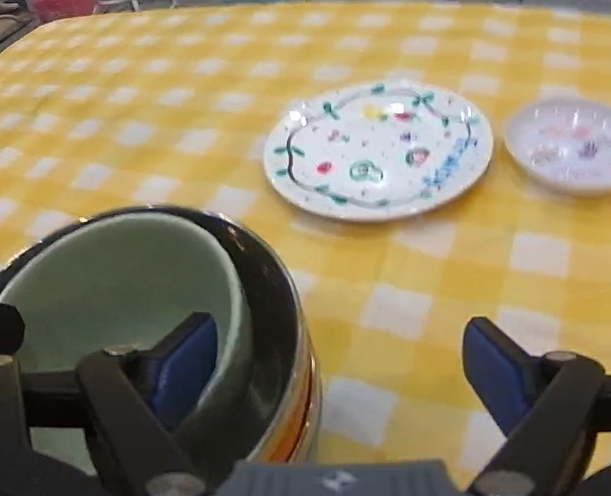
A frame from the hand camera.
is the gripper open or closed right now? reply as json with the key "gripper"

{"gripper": "open"}

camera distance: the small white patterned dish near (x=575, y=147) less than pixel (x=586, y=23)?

yes

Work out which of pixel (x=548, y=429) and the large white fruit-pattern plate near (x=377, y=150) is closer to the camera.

pixel (x=548, y=429)

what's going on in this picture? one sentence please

a gripper is held over a table with a yellow and white checked cloth, with a green bowl nested in a dark shiny one on the left and two decorated white dishes further back.

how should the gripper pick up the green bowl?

pinch it gently by the rim

